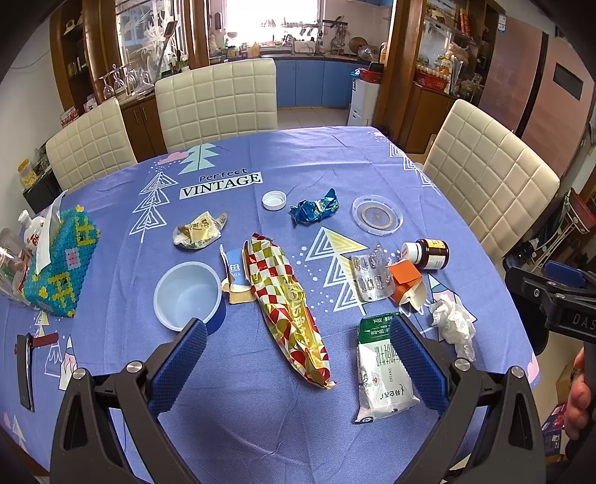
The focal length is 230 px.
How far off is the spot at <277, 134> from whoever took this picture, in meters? 0.548 m.
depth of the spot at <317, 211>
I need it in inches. I'd estimate 13.8 in.
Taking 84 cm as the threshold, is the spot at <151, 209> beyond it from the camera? no
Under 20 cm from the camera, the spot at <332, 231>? no
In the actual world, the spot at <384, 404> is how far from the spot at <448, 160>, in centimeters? Roughly 66.5 cm.
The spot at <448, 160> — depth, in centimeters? The depth is 53.7 cm.
